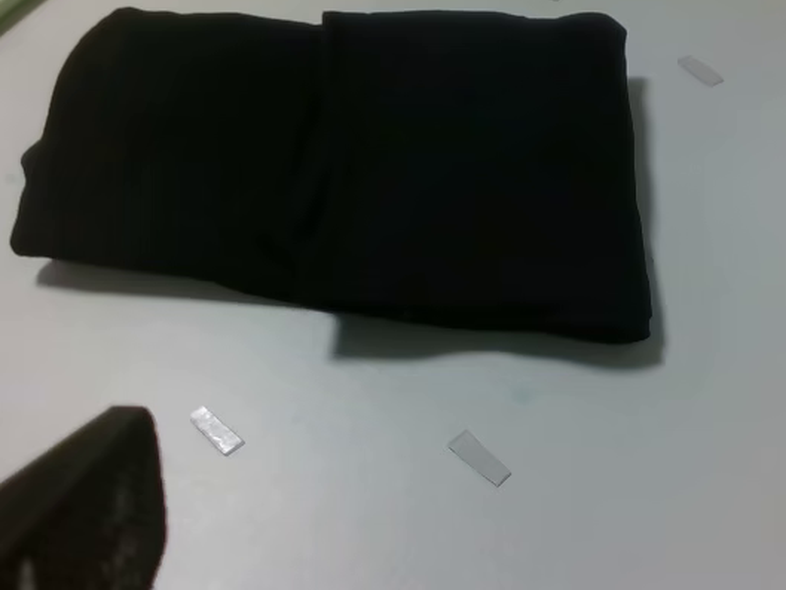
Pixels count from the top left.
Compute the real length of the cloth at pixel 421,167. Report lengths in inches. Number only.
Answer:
12.4
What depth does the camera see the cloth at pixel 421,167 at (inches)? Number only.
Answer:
18.4
